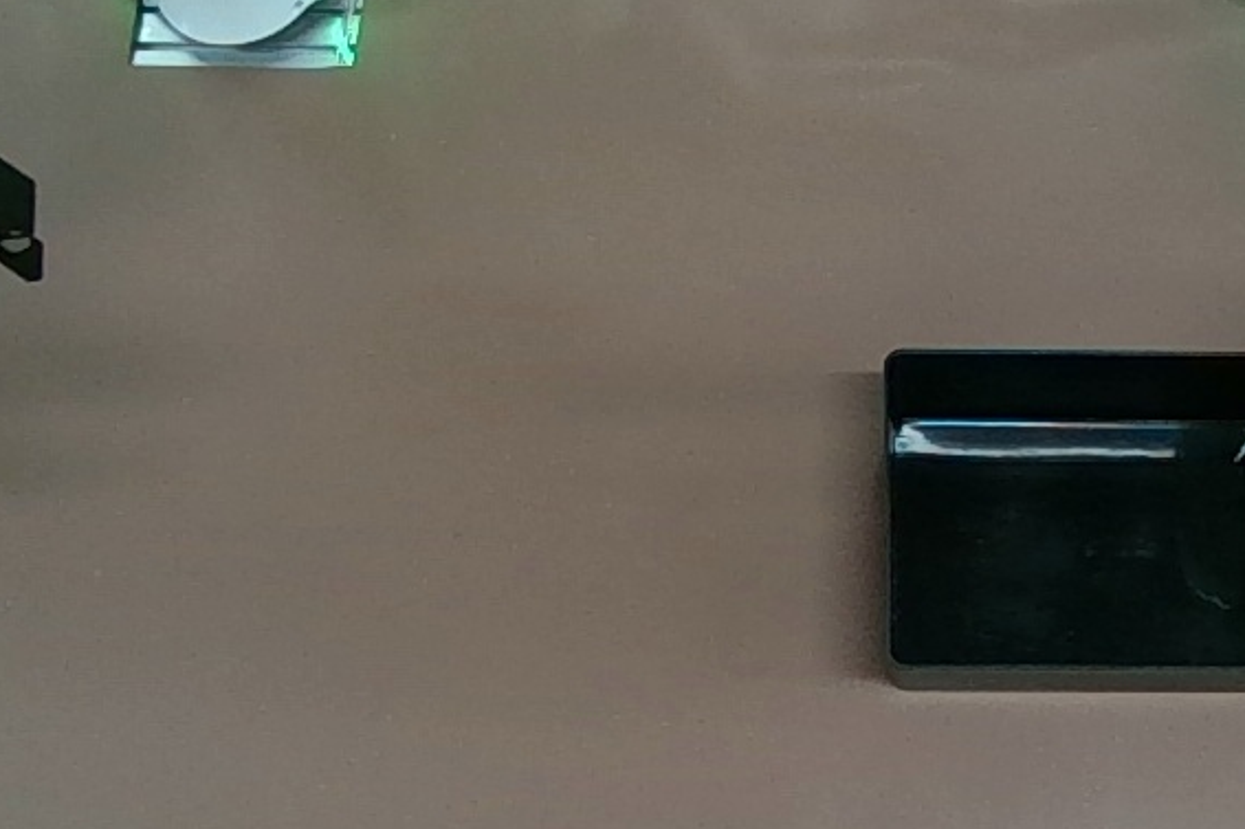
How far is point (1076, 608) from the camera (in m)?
1.095
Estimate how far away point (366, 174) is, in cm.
122.4
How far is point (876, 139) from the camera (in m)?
1.222
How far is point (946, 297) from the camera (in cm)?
118.7
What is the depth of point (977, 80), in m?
1.249
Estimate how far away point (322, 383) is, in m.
1.159
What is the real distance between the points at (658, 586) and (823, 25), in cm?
52.9
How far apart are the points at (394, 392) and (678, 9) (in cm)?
42.6
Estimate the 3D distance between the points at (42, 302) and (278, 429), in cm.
23.8
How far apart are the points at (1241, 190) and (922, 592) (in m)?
0.455
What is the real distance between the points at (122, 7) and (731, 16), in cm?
54.3
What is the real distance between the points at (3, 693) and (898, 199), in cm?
80.3
